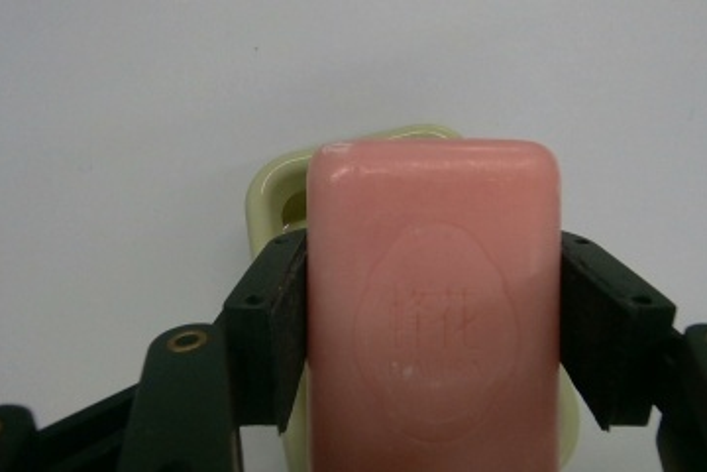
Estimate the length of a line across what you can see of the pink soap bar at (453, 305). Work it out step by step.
True size: about 4.8 cm
Endpoints: (309, 305), (556, 305)
Size in pixels = 556 - 309 = 247 px
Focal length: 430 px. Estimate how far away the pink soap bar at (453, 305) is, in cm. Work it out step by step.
Distance = focal length * true size / size in pixels = 430 * 4.8 / 247 = 8.4 cm
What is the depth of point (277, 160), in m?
0.152
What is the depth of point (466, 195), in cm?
8.1
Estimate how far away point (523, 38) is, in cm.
21.6
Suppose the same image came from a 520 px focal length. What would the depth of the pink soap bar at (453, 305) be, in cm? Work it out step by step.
Distance = focal length * true size / size in pixels = 520 * 4.8 / 247 = 10.1 cm
